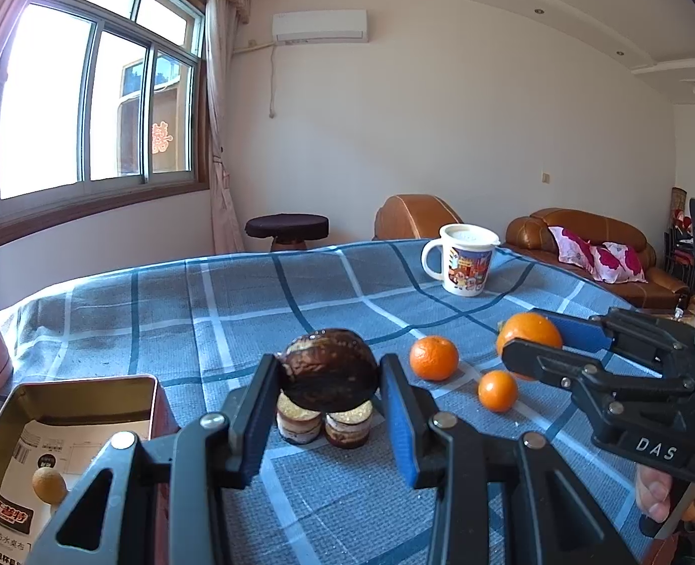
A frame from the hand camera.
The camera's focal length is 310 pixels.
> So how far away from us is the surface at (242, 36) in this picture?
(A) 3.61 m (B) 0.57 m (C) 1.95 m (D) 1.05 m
C
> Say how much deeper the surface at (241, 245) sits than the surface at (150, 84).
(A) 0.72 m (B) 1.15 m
B
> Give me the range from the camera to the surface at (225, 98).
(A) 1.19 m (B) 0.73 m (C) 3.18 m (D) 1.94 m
D
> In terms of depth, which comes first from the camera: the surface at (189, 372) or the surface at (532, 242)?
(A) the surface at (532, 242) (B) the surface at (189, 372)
B
